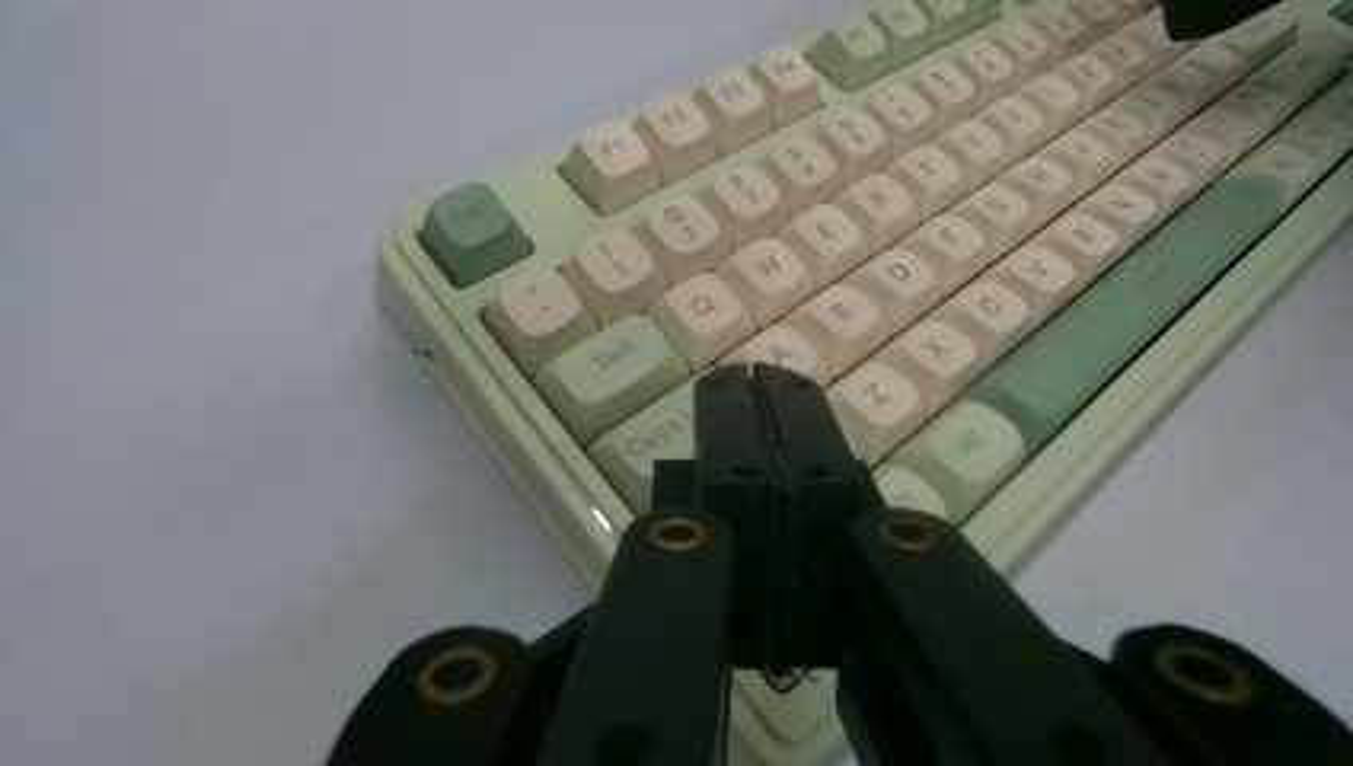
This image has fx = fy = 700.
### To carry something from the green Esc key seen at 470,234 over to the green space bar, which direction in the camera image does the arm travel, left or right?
right

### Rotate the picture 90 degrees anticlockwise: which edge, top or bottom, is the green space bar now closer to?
top

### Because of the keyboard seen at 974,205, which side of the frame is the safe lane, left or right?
left

